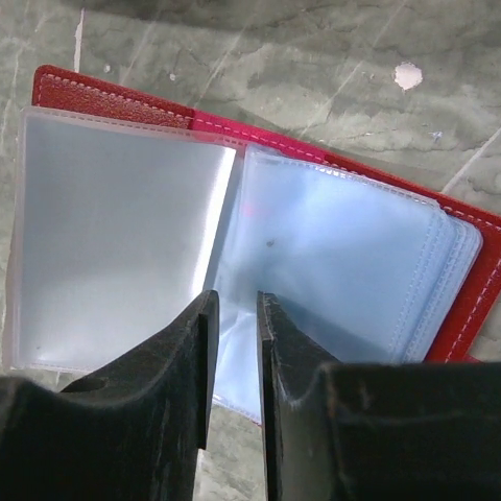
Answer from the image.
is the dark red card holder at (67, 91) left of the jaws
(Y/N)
Y
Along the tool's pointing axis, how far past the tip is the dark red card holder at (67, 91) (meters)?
0.073 m
